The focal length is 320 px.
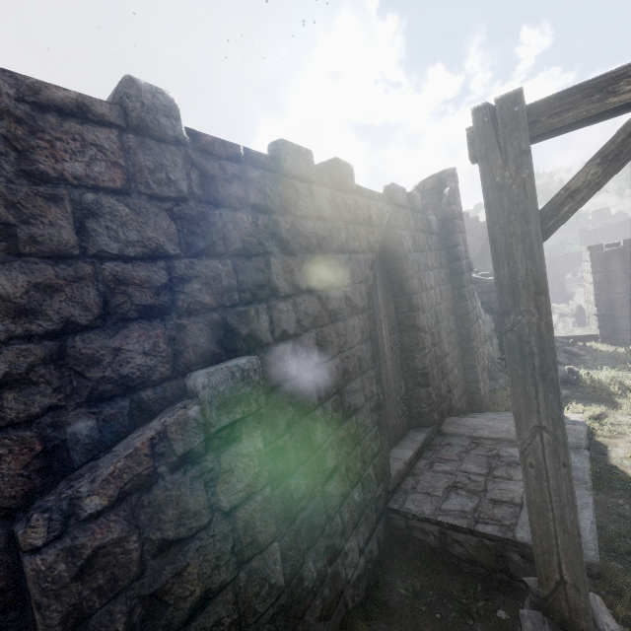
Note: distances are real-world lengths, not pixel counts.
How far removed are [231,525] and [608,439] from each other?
8151mm

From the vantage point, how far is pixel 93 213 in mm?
1878

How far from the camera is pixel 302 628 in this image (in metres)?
2.87

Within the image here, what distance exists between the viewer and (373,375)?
15.1 feet

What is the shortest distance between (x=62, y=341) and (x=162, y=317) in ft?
1.80

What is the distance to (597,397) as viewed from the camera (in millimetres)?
8602

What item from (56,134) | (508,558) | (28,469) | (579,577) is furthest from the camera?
(508,558)

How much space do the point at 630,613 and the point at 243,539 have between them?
408 cm

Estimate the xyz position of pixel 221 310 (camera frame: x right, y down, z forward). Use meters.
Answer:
(-0.74, -0.04, 2.48)

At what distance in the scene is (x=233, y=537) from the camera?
2133 millimetres

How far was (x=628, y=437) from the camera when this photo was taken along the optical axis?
21.0ft

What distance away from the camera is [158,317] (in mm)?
2105

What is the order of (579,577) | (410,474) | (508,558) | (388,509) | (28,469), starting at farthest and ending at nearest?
(410,474), (388,509), (508,558), (579,577), (28,469)

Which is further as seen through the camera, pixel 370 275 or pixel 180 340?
pixel 370 275

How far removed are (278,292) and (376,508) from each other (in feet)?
11.1

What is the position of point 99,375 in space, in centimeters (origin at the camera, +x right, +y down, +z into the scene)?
(-125, 35, 183)

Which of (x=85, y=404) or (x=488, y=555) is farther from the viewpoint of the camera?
(x=488, y=555)

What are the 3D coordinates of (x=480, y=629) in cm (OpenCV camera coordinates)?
(178, 338, 339)

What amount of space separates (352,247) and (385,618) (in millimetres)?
4492

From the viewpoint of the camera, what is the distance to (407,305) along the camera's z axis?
20.2 ft

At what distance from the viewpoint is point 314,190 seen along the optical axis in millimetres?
3656

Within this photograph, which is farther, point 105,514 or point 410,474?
point 410,474

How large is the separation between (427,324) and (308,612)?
16.7 feet
